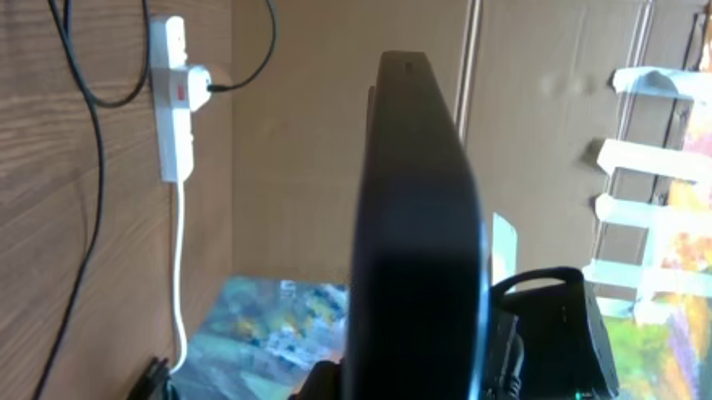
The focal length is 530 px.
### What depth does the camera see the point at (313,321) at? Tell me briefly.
Roughly 45.8 inches from the viewpoint.

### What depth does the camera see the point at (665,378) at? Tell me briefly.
Roughly 46.4 inches from the viewpoint.

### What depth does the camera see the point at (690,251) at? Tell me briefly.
Roughly 42.6 inches from the viewpoint.

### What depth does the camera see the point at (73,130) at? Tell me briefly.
Roughly 18.8 inches from the viewpoint.

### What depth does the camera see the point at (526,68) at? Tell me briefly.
Roughly 38.7 inches from the viewpoint.

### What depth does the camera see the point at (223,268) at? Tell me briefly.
Roughly 41.3 inches from the viewpoint.

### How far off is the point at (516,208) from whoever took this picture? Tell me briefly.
Depth: 41.8 inches.

